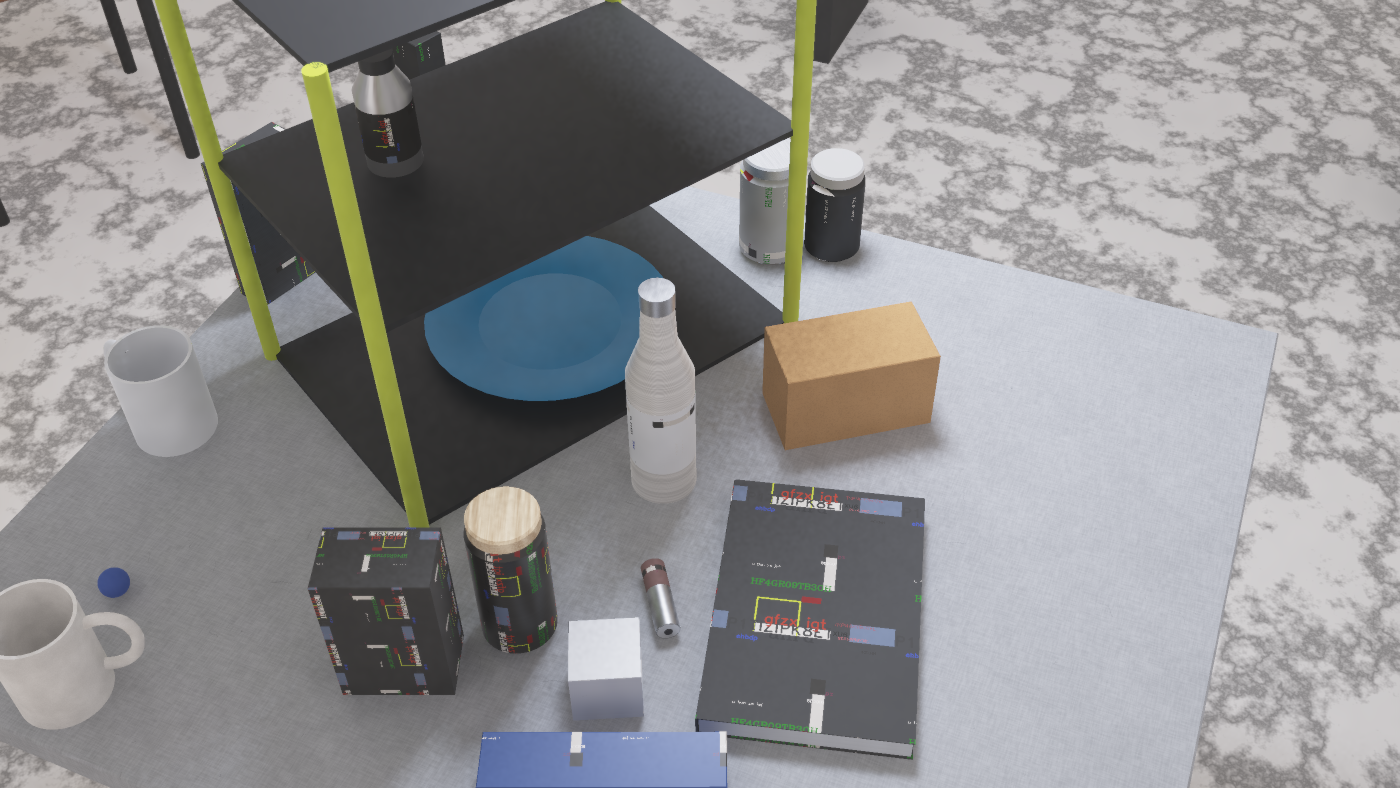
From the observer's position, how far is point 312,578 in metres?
1.064

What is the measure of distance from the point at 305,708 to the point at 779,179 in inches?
26.95

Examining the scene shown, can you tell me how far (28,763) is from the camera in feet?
6.338

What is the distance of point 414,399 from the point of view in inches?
54.61

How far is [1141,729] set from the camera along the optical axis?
1.133 m

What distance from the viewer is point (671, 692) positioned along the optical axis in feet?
3.806

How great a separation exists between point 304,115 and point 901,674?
2253 millimetres

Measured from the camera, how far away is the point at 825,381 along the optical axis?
1.291m

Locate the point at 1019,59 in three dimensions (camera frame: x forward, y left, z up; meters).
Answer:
(3.130, -0.698, 0.731)

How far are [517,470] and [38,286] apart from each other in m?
1.688

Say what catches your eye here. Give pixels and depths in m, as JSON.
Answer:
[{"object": "box", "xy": [387, 610], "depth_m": 1.077}, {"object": "jar", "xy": [764, 204], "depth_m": 1.471}]

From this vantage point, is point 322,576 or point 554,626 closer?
point 322,576

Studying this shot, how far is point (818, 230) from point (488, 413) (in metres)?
0.401

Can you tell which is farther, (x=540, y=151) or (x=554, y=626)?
(x=540, y=151)

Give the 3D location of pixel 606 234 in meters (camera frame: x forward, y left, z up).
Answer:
(1.563, 0.102, 0.174)

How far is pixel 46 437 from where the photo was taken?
2355 mm

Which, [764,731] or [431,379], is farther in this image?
[431,379]

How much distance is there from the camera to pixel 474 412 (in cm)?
137.4
